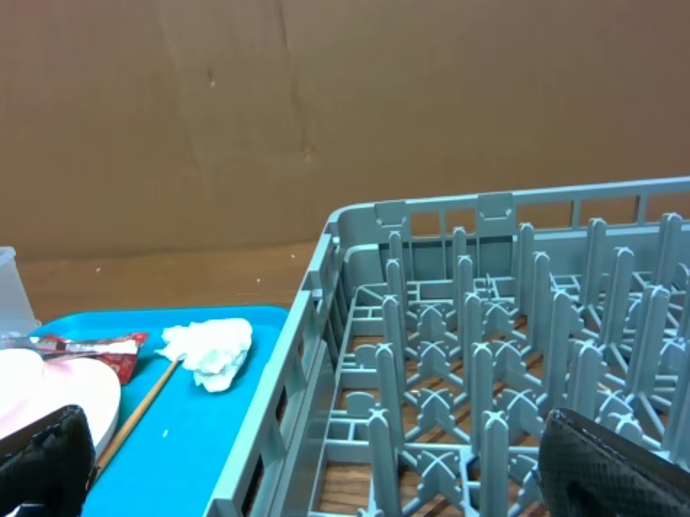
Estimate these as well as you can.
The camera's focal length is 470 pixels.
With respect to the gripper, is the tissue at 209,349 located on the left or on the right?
left
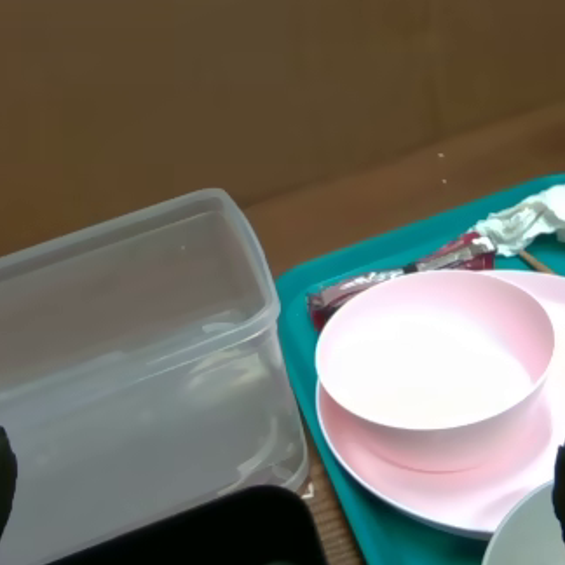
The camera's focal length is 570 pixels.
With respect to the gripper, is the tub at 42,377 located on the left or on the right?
left
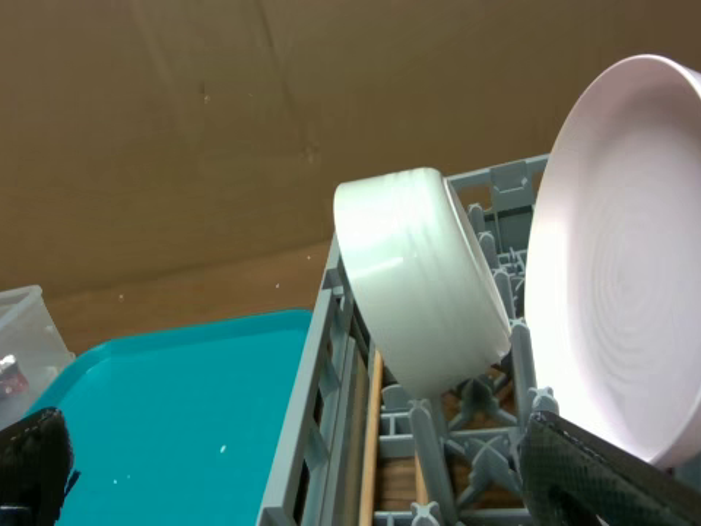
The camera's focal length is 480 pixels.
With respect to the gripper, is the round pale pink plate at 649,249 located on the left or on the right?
right
